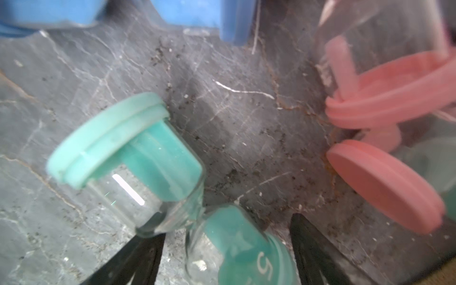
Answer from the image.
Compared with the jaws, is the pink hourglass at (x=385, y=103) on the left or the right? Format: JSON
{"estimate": "right"}

